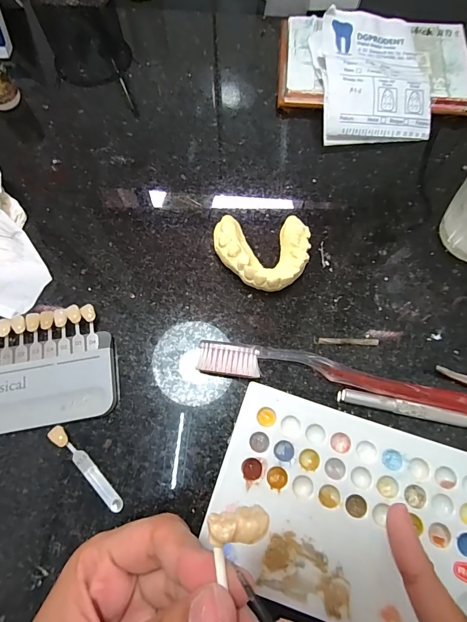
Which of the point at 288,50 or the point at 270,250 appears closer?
the point at 270,250

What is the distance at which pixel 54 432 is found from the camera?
0.192 meters

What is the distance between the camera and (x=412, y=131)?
262mm

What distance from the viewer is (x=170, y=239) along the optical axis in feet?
0.785

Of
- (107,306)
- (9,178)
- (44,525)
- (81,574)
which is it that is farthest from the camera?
(9,178)

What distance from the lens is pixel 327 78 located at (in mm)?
251

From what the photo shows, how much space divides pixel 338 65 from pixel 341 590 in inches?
12.72

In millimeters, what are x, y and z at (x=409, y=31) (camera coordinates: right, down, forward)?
(139, -222, 277)

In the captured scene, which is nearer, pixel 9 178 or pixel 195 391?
pixel 195 391

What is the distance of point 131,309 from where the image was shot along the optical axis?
22.3cm

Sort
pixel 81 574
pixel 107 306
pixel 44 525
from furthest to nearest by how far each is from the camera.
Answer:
pixel 107 306 → pixel 44 525 → pixel 81 574

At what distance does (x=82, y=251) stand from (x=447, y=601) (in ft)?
0.823

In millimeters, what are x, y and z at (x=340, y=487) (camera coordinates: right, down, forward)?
(55, 90, 179)

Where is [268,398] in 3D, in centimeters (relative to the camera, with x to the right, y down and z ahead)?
(1.9, 4.8, 19.3)

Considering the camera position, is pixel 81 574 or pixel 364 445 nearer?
pixel 81 574

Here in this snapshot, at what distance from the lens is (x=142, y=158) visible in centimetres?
26.3

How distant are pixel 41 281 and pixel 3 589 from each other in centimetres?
16.5

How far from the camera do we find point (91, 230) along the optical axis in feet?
0.795

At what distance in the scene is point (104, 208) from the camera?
24.9 cm

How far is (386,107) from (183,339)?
0.224 meters

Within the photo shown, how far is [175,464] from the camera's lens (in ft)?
0.630

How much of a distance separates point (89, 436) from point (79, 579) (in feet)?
0.240

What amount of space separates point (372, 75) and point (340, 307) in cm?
17.6
